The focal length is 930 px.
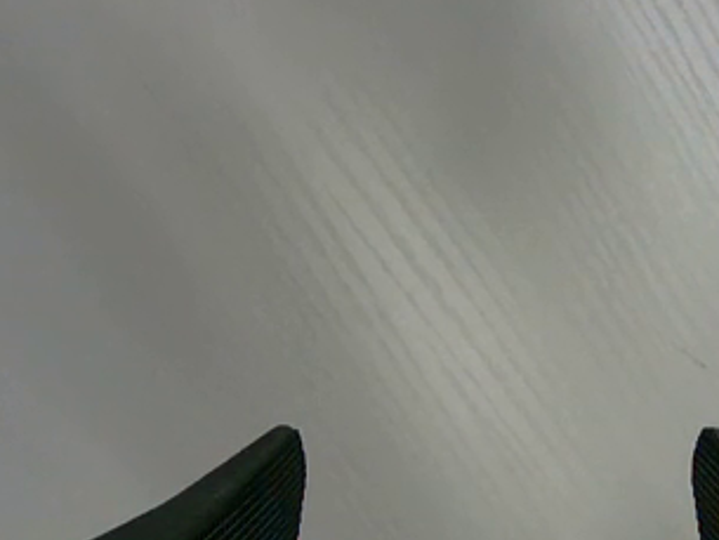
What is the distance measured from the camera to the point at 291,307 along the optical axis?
10.52 inches

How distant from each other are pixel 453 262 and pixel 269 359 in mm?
61

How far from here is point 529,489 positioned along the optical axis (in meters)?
0.273

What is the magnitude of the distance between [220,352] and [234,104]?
0.071m

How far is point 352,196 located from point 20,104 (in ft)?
0.293

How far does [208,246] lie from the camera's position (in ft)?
0.872

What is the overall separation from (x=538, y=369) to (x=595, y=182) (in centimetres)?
5.6

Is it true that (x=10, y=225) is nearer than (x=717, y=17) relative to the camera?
No

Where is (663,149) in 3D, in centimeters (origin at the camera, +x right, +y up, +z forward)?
(7.9, 3.2, 23.5)

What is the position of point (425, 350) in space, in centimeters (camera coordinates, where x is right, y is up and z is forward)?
(1.9, -2.3, 26.4)

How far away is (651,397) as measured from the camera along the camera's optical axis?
0.842ft

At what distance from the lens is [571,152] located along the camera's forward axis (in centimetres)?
24.0

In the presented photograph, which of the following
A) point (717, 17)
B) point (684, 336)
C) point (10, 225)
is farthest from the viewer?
point (10, 225)

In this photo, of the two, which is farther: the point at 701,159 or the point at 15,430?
the point at 15,430

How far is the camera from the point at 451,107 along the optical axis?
0.793 ft

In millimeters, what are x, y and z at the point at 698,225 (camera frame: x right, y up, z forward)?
(91, 12, 239)

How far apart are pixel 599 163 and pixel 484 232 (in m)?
0.036

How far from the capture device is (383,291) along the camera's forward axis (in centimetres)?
26.1

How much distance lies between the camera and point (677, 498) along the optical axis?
265mm

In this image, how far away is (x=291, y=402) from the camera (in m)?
0.277

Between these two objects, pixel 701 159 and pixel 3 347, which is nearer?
pixel 701 159

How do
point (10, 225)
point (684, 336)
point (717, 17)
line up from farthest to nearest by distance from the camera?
point (10, 225) > point (684, 336) > point (717, 17)

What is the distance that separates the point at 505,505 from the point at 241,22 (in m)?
0.155
